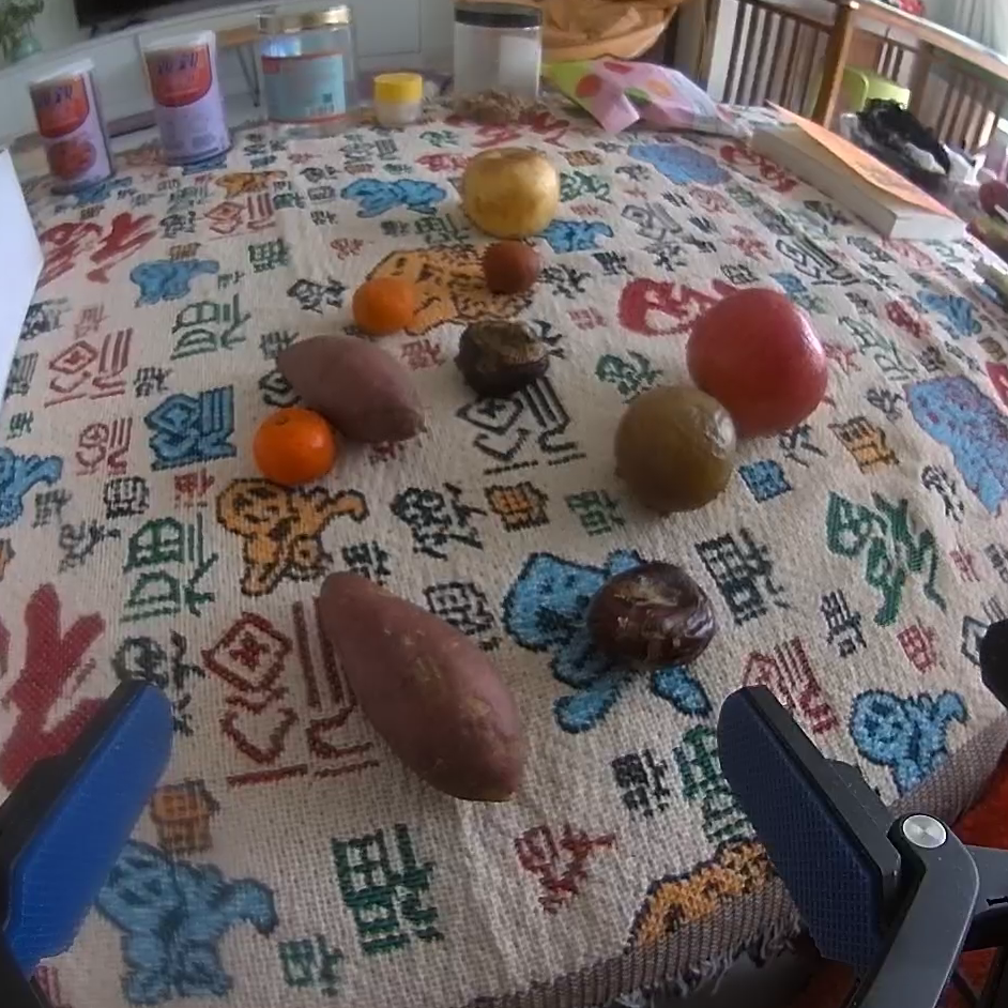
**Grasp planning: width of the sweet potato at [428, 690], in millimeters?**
37 mm or so.

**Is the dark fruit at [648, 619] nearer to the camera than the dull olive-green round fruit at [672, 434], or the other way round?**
The dark fruit is closest.

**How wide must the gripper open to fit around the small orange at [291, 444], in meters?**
0.034 m, roughly.

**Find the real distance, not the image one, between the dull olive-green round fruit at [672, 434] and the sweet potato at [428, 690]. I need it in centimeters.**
About 13.0 cm apart.

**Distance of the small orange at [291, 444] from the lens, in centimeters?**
Approximately 25.5 cm.

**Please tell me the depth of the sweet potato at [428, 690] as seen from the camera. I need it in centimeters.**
I'd estimate 17.3 cm.

